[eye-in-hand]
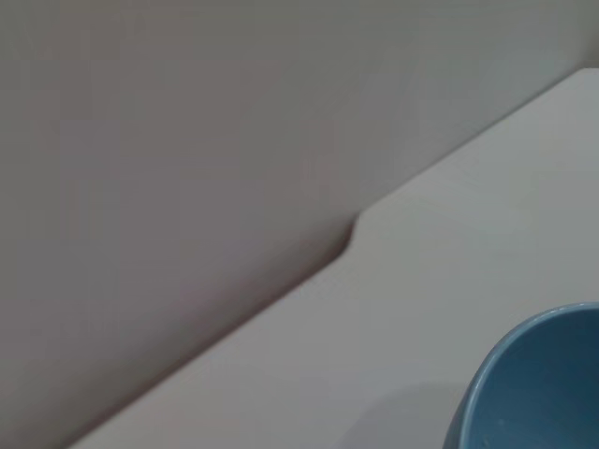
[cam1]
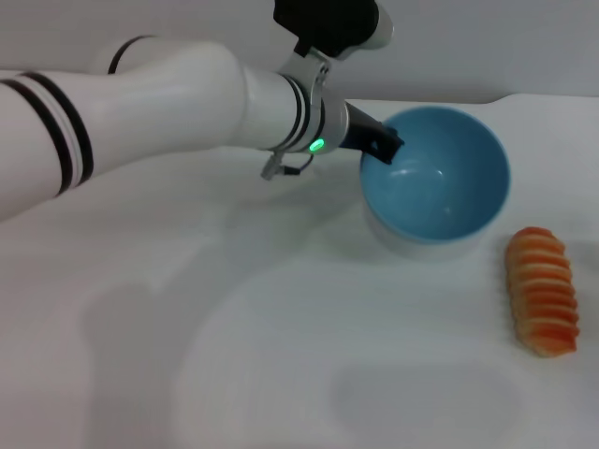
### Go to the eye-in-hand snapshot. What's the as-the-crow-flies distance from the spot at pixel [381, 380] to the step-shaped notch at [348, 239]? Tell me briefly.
Best guess: 143 millimeters.

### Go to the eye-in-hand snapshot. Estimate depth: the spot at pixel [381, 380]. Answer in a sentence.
The camera is 341 millimeters from the spot at pixel [381, 380].

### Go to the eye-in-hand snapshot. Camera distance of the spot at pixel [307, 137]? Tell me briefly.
360 millimeters, roughly.

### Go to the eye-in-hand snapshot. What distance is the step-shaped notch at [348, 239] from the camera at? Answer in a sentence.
The camera is 458 millimeters from the step-shaped notch at [348, 239].

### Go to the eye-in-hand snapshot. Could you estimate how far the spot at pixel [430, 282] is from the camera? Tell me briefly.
Around 398 millimeters.

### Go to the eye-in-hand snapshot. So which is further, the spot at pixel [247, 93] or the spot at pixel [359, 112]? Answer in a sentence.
The spot at pixel [359, 112] is farther.

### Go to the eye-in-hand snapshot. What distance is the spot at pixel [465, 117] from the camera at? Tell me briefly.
Maybe 495 millimeters.

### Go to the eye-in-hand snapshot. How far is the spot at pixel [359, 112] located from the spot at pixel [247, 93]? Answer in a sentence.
The distance is about 106 millimeters.

